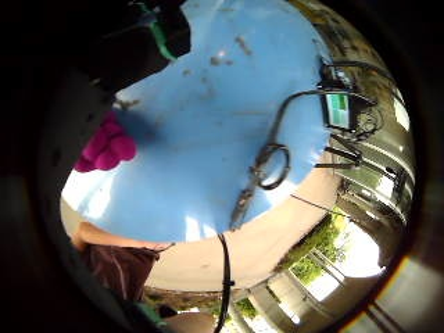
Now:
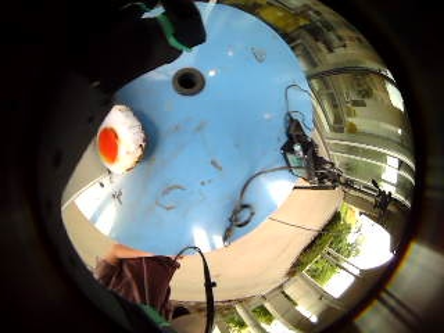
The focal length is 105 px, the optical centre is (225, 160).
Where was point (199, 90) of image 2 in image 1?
out of view
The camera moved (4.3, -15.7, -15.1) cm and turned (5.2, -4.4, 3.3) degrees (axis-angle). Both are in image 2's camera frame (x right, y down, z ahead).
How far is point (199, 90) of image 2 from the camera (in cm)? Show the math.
Same point in image 1: out of view, so can't triangulate
Depth by eye ≈ 18.0 cm
